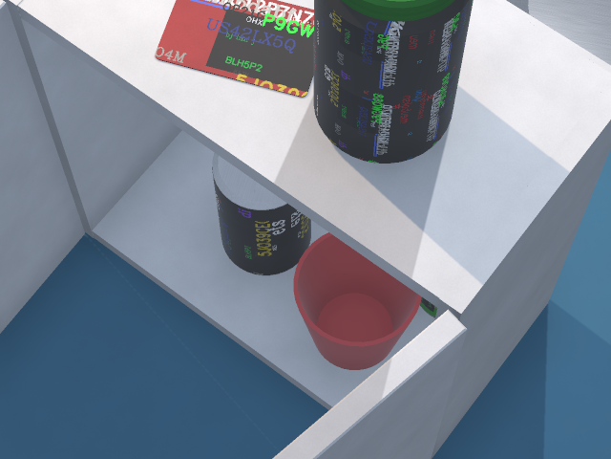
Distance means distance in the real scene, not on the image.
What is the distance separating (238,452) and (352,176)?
331mm

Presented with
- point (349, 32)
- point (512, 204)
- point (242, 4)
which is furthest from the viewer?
point (242, 4)

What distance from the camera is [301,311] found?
0.97 m

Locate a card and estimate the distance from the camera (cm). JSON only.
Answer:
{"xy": [243, 41], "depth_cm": 80.3}

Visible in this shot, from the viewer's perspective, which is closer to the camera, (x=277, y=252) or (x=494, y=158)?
(x=494, y=158)

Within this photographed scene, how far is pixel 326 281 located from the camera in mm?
1040

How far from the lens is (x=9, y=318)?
1.07 metres

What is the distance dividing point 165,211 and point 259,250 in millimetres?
103

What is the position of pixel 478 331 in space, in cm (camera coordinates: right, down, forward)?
(9.8, 5.8, 83.8)

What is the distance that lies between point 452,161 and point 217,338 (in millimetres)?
348

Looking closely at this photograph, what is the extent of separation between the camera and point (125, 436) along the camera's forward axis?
41.01 inches

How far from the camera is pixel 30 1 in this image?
2.672 feet

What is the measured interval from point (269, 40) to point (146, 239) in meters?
0.32

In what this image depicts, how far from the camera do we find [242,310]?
1066 millimetres

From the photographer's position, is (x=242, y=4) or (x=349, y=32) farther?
(x=242, y=4)

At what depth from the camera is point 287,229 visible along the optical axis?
1.01 m

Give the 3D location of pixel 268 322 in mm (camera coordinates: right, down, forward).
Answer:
(-26, 67, 1062)

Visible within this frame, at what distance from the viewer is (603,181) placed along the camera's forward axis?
3.681 feet
